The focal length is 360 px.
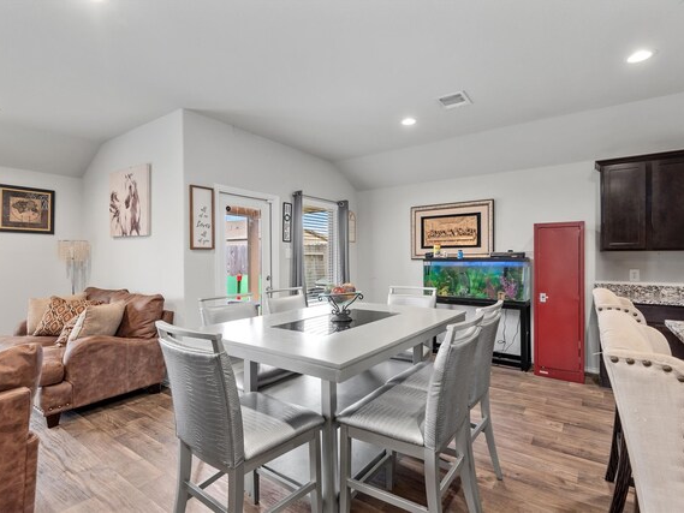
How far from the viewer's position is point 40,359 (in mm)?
1639

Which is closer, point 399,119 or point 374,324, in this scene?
point 374,324

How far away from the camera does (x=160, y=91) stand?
300cm

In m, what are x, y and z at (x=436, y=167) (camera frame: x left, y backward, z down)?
(-1.26, -4.78, -1.18)

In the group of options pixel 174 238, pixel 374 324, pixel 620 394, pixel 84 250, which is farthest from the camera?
pixel 84 250

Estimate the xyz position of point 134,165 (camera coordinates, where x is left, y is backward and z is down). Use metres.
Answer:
(2.23, -3.87, -0.98)

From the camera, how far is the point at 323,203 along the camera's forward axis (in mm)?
5120

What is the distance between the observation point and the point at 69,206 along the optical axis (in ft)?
14.7

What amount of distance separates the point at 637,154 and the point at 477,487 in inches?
146

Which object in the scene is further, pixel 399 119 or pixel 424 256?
pixel 424 256

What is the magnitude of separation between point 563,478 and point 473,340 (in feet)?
4.19

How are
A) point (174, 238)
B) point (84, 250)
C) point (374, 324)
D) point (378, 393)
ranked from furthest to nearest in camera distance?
point (84, 250)
point (174, 238)
point (374, 324)
point (378, 393)

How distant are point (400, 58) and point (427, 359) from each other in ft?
7.34

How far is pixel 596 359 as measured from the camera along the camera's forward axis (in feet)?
12.6

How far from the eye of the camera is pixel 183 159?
133 inches

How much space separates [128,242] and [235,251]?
1148mm

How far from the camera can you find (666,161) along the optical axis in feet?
11.1

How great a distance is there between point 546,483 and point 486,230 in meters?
3.13

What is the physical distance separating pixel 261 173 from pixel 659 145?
13.4 ft

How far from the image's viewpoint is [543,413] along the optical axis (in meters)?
2.89

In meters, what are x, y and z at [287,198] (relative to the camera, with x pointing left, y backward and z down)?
(0.68, -4.52, -0.72)

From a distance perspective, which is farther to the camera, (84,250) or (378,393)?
(84,250)

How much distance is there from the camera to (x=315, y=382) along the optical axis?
7.72ft
